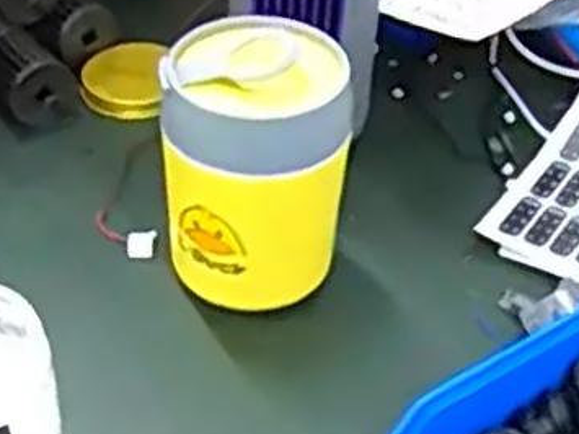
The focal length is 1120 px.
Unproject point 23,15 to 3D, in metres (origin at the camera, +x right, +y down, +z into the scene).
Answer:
(-0.174, -0.132, 0.728)

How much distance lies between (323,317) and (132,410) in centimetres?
11.5

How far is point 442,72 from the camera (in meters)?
0.775

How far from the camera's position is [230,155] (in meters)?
0.529

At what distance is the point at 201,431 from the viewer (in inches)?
21.13

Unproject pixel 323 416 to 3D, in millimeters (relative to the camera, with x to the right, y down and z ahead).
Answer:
(17, 96, 540)

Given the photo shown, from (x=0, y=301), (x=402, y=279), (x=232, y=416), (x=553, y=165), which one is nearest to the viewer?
(x=0, y=301)

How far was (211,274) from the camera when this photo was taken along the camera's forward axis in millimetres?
578

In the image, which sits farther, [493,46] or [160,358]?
[493,46]

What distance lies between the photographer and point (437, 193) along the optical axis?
2.202 feet

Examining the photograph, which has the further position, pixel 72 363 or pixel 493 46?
pixel 493 46

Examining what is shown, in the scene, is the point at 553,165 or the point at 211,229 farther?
the point at 553,165

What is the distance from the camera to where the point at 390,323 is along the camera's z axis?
580 millimetres

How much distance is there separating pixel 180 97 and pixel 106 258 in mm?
136

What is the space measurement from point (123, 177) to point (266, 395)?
186 millimetres

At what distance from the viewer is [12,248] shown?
2.058ft

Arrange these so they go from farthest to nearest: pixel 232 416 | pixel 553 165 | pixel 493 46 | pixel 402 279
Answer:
pixel 493 46 > pixel 553 165 > pixel 402 279 > pixel 232 416

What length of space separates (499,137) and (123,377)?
29.9 cm

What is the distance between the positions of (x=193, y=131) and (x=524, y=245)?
0.213 metres

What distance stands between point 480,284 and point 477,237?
3.9cm

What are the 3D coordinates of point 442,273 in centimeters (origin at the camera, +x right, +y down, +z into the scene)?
(8.4, 3.1, 61.8)

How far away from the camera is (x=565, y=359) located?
51.8 cm

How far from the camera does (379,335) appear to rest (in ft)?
1.891
